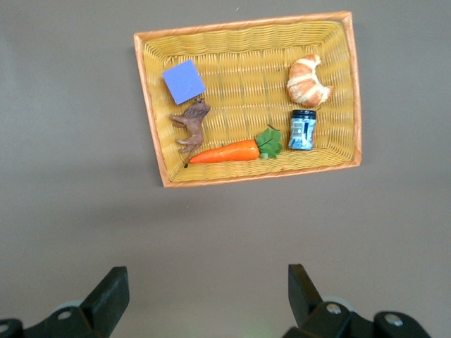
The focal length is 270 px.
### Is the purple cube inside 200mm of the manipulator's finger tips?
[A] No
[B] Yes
A

